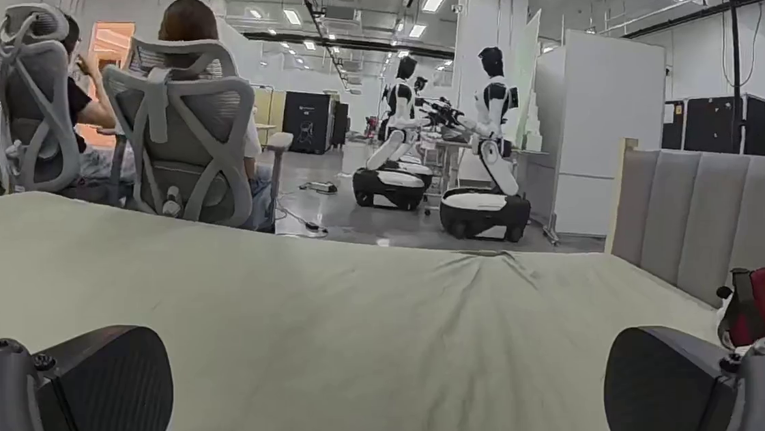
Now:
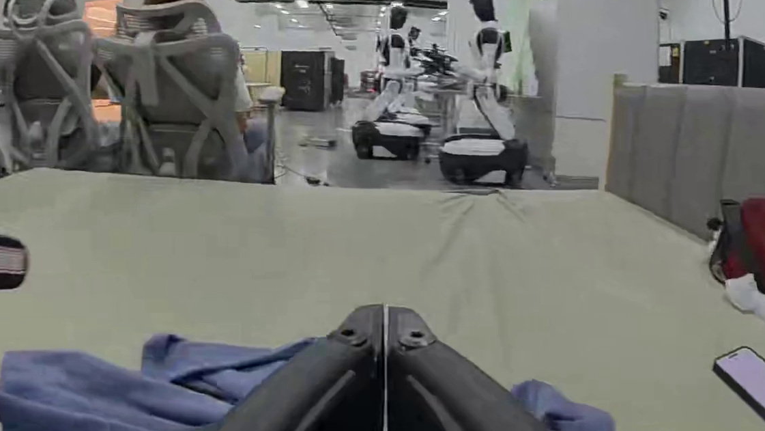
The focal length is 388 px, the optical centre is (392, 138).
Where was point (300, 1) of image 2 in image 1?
[308, 42]
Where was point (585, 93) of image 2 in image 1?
[589, 151]
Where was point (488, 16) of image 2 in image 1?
[497, 71]
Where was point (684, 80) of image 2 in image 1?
[689, 140]
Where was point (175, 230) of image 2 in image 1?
[177, 278]
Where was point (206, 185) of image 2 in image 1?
[209, 229]
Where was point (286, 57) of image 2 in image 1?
[290, 97]
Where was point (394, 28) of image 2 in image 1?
[402, 77]
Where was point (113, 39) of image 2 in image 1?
[126, 71]
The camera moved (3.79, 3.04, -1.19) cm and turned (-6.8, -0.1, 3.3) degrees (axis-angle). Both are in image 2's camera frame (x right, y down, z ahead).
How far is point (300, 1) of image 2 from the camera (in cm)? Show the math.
In image 1: (308, 42)
Lens distortion: small
With the camera's turn undone = (308, 42) rotated by (6.8, 0.1, -3.3) degrees = (299, -3)
Disparity in y = -3 - 1 = -4 px, too small to triangulate
Depth by eye ≈ 767.9 cm
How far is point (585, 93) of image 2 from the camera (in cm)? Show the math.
In image 1: (589, 151)
Lens distortion: too large to triangulate
Depth by eye ≈ 295.3 cm
